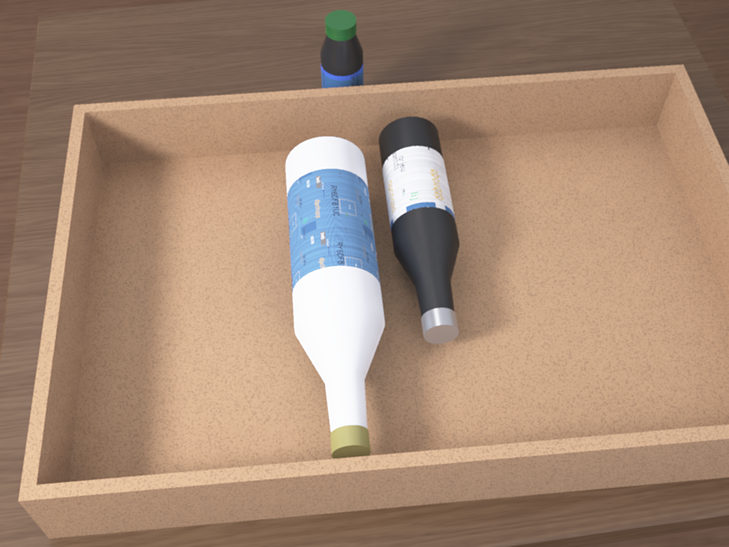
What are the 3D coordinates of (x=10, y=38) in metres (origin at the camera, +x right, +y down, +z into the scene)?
(-0.787, -0.521, 1.996)

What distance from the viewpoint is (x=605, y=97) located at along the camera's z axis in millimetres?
907

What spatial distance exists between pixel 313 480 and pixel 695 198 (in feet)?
1.545

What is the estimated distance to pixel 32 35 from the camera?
200.2cm

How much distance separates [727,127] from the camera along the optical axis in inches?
37.34

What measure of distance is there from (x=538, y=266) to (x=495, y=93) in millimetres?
182

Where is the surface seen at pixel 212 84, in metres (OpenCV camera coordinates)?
(-0.168, -0.208, 0.991)

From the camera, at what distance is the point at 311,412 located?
750 millimetres

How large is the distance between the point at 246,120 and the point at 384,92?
13.8 cm

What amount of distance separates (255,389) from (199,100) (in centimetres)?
29.2

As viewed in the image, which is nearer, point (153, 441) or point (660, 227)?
point (153, 441)

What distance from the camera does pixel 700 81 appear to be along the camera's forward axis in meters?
0.990

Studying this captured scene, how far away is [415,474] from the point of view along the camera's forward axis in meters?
0.657

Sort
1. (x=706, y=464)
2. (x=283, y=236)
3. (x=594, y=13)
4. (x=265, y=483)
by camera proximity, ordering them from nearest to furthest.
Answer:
(x=265, y=483) → (x=706, y=464) → (x=283, y=236) → (x=594, y=13)

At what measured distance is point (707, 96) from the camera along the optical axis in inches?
38.42

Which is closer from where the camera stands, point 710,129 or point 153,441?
point 153,441

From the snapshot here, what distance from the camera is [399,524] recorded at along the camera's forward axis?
0.696 meters
